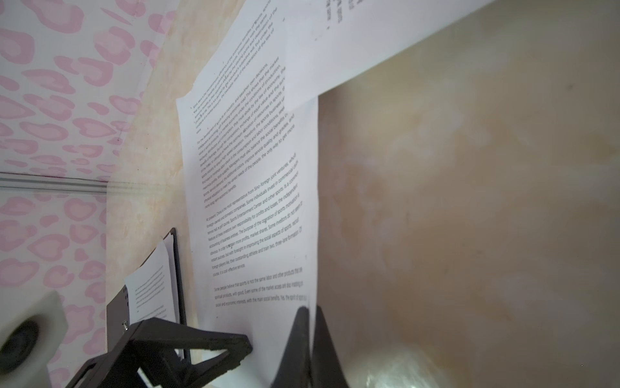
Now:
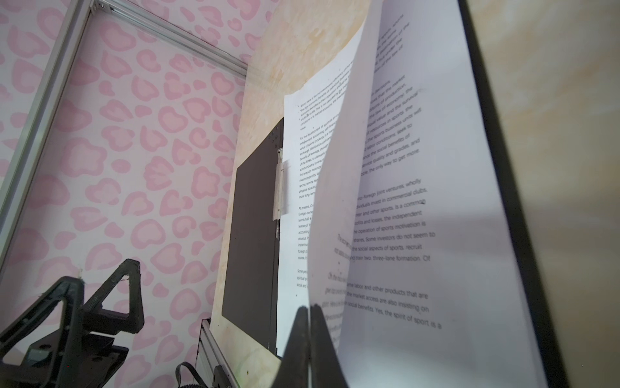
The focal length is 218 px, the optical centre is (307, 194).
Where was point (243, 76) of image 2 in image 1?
[104, 192]
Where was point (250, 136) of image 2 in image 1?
[113, 273]
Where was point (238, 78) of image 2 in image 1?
[99, 196]
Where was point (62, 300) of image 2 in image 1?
out of view
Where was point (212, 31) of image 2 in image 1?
[55, 169]
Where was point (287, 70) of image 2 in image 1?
[129, 232]
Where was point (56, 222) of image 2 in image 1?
out of view
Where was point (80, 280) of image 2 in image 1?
out of view
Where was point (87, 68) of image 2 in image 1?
out of view
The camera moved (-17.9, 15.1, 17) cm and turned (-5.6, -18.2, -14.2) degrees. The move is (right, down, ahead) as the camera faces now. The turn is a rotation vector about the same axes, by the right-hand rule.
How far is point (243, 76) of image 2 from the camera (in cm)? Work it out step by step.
Match in image 1: (104, 192)
Lens distortion: small, but non-square pixels can throw off triangulation
Estimated depth ≈ 73.4 cm
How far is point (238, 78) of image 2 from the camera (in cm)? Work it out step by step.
Match in image 1: (99, 196)
Lens distortion: small, but non-square pixels can throw off triangulation
Estimated depth ≈ 73.8 cm
